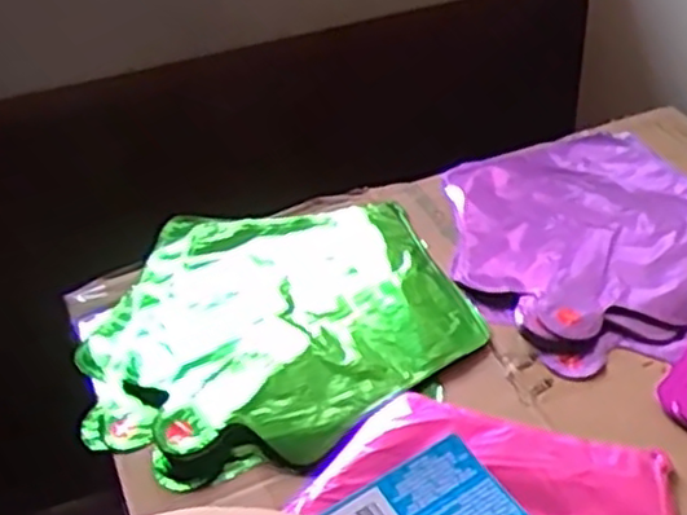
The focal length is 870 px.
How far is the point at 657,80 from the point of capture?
1155 millimetres

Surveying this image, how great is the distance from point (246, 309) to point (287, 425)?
123 millimetres

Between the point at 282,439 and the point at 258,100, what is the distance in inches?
26.29

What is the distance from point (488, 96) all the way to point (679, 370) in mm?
671

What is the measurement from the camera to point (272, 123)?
116.2 cm

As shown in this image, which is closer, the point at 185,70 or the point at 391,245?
the point at 391,245

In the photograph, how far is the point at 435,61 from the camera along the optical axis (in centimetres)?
113.2

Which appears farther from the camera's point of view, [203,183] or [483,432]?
[203,183]

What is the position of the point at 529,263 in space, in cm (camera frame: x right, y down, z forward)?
(14.1, 0.4, 65.3)

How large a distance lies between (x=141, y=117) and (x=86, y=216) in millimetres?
172

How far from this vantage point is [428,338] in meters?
0.600

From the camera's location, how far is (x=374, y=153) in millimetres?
1236

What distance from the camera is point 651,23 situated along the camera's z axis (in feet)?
3.658

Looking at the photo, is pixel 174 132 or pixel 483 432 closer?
pixel 483 432

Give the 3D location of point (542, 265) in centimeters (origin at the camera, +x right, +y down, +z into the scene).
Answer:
(14.9, 0.6, 64.9)

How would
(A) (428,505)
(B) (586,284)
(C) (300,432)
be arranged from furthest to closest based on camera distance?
(B) (586,284)
(C) (300,432)
(A) (428,505)

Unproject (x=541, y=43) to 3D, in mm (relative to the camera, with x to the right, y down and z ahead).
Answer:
(257, -278, 1118)

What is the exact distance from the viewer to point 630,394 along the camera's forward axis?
557 millimetres

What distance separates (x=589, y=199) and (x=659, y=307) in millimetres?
130

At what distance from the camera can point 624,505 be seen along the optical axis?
0.483 m

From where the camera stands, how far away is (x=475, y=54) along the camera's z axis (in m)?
1.129

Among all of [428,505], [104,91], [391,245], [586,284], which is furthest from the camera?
[104,91]

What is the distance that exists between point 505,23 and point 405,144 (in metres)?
0.216
